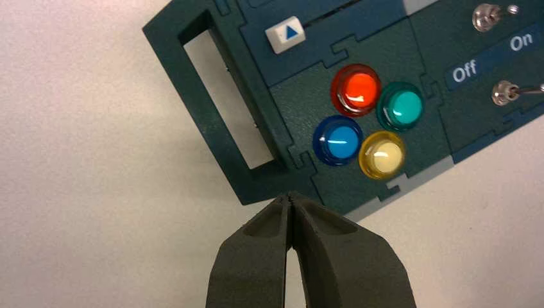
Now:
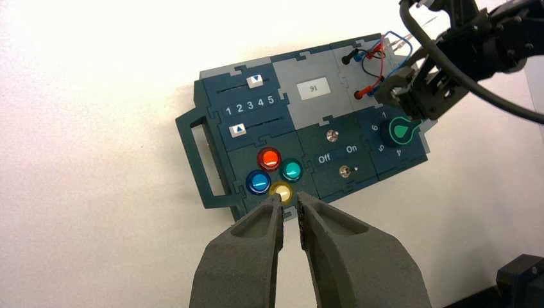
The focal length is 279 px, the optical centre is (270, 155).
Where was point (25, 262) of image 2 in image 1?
[63, 147]
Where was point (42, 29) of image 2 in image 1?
out of view
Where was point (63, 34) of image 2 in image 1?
out of view
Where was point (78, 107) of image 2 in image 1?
out of view
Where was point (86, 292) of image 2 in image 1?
[139, 213]
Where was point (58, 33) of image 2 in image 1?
out of view
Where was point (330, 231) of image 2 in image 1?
on the gripper
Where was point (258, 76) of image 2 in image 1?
out of view
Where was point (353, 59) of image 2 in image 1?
out of view
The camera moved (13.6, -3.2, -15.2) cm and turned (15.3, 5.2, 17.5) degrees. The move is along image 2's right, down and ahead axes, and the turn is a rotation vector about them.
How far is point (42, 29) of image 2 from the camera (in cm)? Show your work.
In image 1: out of view, so can't triangulate
Depth ≈ 39.5 cm
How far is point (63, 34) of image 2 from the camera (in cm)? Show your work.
In image 1: out of view, so can't triangulate
Depth ≈ 40.2 cm
